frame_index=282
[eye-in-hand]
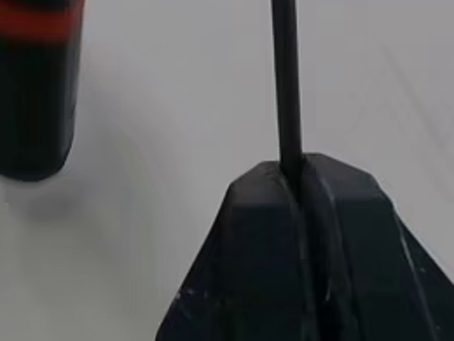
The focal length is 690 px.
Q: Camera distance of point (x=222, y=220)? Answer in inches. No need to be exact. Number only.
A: 3
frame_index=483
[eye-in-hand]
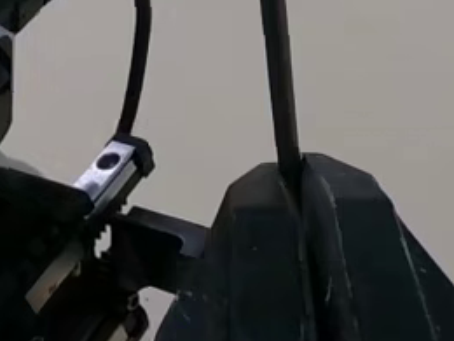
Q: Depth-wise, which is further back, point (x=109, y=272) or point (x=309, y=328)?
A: point (x=109, y=272)
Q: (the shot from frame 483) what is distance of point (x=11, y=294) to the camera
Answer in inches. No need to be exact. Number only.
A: 6
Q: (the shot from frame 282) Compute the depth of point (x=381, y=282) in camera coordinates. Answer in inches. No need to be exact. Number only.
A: 3
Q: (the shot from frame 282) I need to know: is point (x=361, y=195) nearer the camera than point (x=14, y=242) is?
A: Yes
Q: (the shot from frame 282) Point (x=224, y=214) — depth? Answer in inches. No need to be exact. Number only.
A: 3
